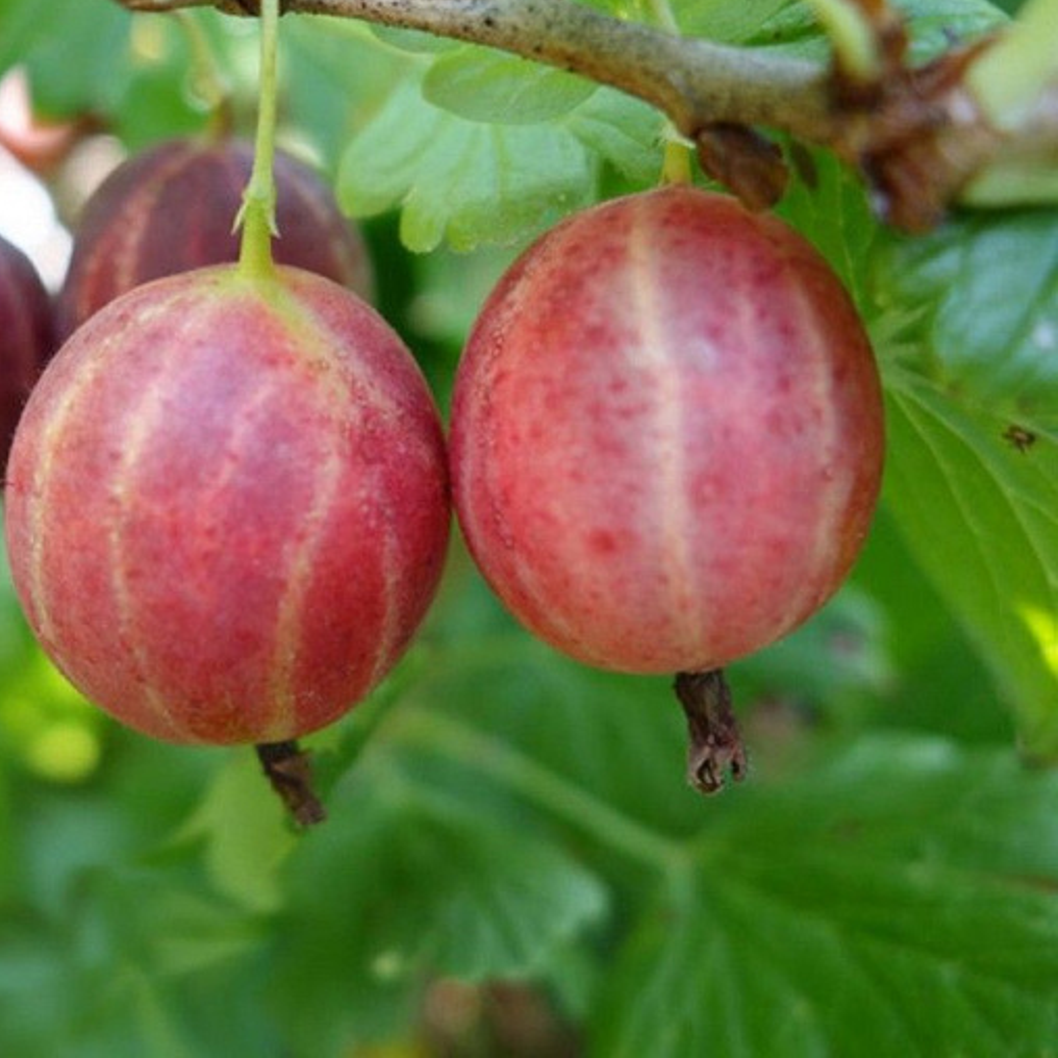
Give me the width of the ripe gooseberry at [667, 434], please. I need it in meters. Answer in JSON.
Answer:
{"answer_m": 0.019}
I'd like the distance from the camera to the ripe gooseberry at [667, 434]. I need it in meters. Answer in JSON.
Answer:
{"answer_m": 0.116}
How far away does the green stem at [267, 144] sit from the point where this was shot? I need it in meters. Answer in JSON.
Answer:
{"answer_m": 0.125}
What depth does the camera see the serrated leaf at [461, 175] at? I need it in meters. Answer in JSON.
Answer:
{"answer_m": 0.150}
